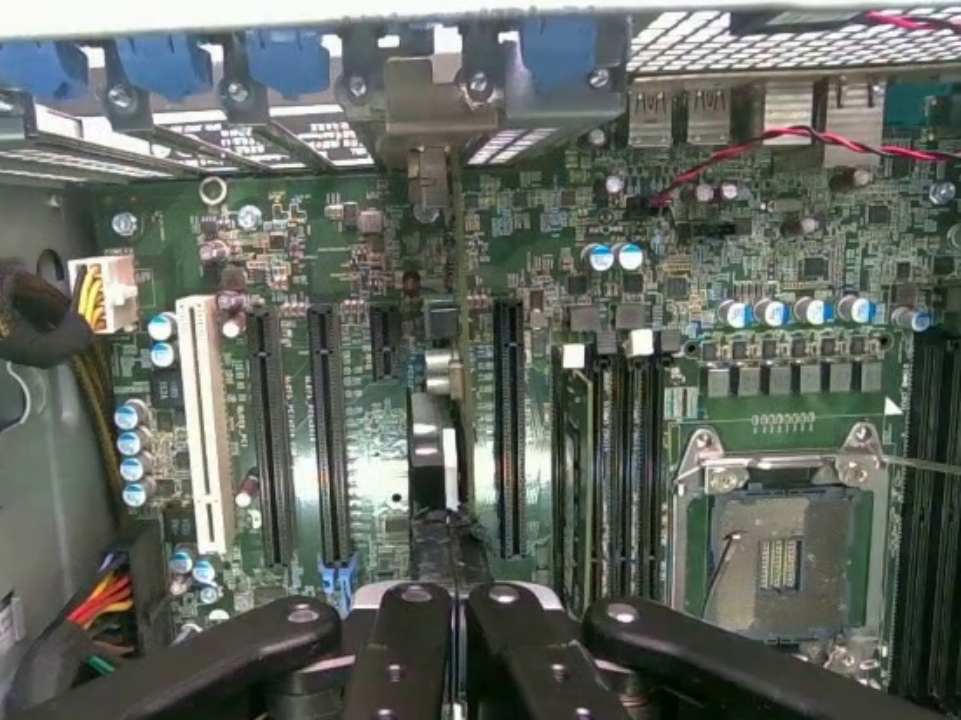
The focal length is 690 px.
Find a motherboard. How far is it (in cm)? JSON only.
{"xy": [651, 396], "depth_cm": 23.0}
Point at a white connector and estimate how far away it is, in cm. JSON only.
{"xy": [117, 267], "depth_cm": 21.4}
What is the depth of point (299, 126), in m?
0.133
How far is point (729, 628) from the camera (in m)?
0.245
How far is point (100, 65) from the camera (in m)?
0.112
